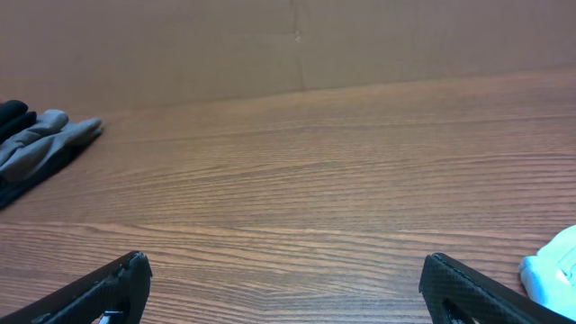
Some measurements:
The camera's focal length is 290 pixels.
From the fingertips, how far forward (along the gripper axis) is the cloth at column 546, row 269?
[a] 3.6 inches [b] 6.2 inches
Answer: a
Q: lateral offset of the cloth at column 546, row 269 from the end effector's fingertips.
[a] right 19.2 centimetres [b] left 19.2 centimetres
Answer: a
